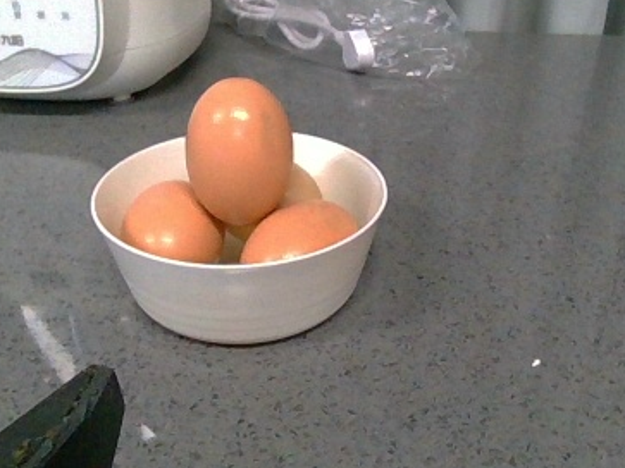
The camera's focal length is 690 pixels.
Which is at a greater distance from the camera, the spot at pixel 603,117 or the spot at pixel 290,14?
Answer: The spot at pixel 290,14
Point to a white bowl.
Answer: 241,296
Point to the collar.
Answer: Not in frame
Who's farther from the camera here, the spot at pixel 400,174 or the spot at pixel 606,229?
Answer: The spot at pixel 400,174
